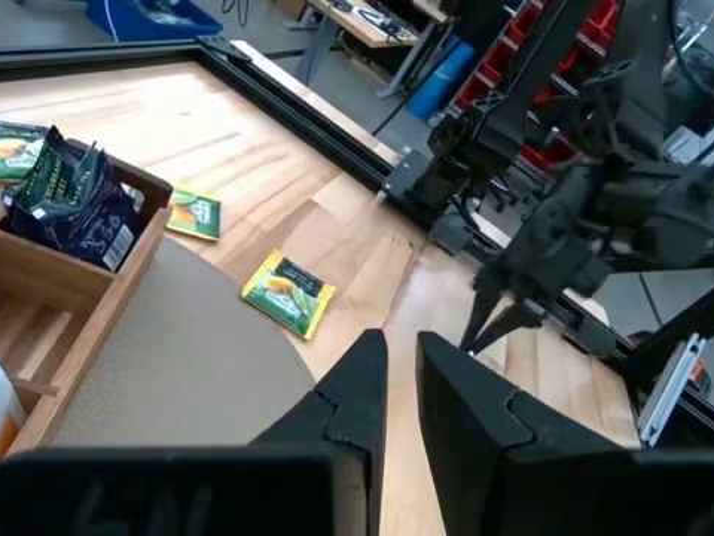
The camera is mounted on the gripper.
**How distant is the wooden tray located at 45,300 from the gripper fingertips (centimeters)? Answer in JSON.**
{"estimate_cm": 24.9}

